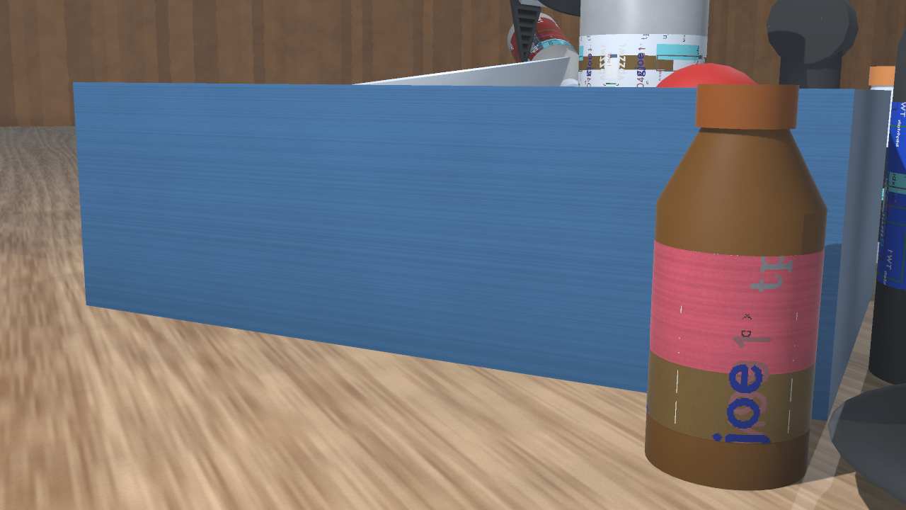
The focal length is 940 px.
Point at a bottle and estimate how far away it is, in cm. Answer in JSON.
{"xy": [736, 297], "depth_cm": 27.6}
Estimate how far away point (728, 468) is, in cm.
28.5
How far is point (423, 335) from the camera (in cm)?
42.0
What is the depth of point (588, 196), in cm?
37.5
